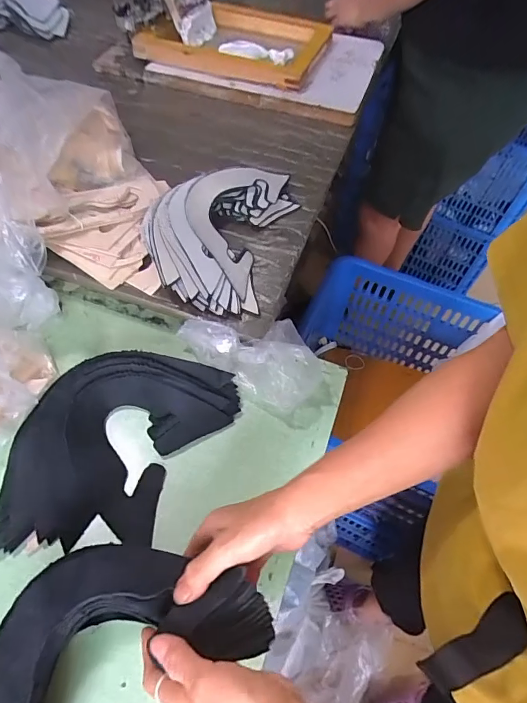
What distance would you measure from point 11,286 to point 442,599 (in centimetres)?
54.8

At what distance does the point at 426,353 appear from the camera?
98.7 cm

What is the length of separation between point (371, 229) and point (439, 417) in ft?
2.94

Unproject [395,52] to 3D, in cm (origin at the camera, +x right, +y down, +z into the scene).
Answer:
(32.2, -73.1, 103.7)

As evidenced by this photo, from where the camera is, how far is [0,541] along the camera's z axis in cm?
41.7

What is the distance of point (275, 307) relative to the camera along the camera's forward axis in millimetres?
558

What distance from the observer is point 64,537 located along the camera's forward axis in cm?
42.9

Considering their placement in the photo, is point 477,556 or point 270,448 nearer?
point 477,556

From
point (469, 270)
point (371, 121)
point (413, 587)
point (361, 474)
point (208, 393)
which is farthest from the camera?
point (469, 270)

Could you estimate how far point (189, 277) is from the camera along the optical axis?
1.731ft

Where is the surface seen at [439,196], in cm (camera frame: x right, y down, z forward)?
(42.6, -37.5, 102.3)

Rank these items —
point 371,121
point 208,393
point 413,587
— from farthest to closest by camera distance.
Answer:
point 371,121 > point 413,587 > point 208,393

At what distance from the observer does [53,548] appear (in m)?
0.42

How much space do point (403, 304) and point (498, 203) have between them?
68.4 centimetres

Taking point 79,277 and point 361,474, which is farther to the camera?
point 79,277

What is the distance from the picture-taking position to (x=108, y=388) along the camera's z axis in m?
0.49

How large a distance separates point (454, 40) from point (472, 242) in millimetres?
747

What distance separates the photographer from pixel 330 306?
3.199 feet

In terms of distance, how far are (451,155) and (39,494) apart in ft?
3.27

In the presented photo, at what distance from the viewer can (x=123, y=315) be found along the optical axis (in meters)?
0.58

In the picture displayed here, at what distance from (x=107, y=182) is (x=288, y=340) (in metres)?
0.38

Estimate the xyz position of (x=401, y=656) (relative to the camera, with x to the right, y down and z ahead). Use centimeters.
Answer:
(32.4, 71.4, 99.3)

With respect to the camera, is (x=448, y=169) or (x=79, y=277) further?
(x=448, y=169)
